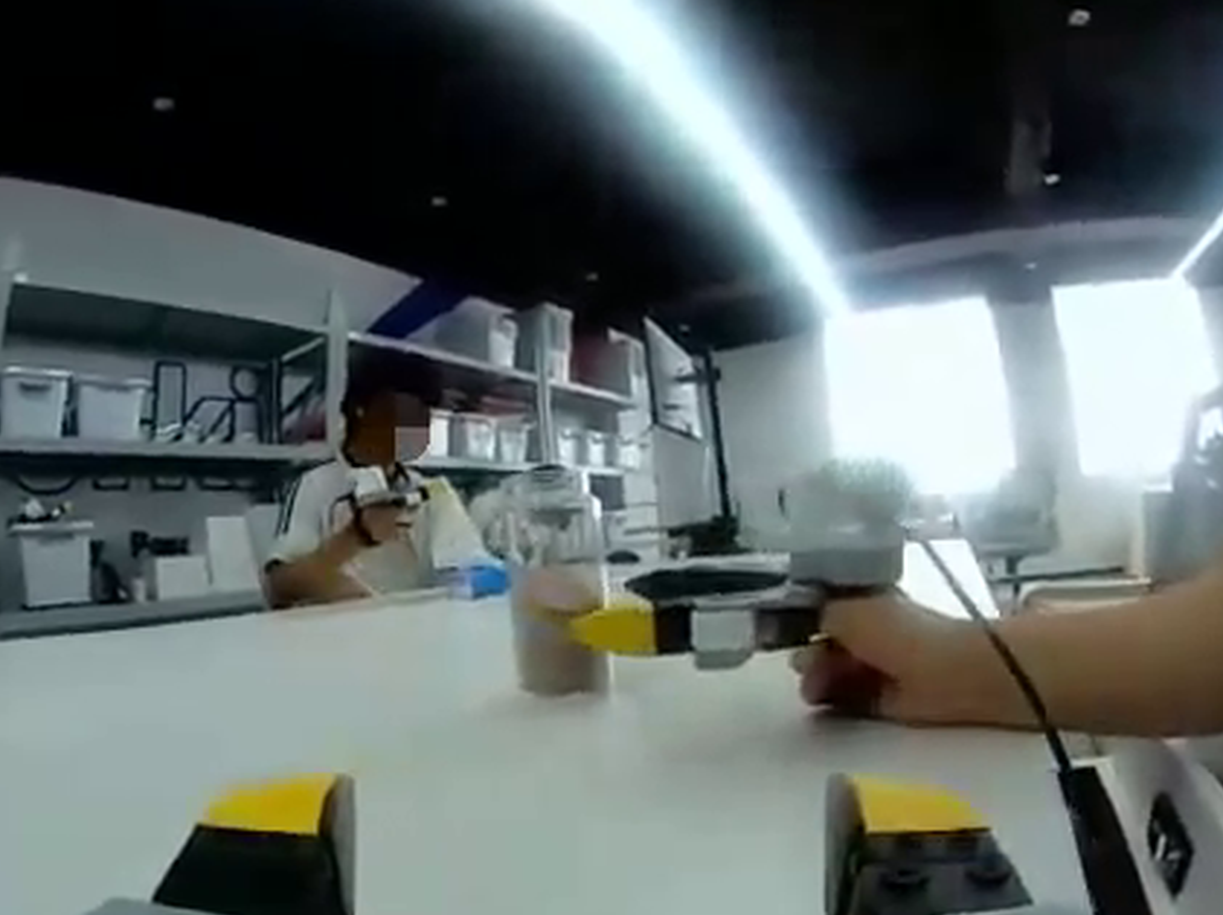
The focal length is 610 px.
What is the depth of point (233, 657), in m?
0.616
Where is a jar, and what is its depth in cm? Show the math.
Location: (553, 515)
Endpoints: (512, 583), (602, 577)
Apparent span = √((602 - 512)² + (583 - 577)²) = 90 px
Real span ≈ 6.6 cm
Depth = focal length · real span / apparent span = 610 · 6.6 / 90 = 44.7 cm
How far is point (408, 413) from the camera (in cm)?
140.4
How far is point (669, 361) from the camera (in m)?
2.127
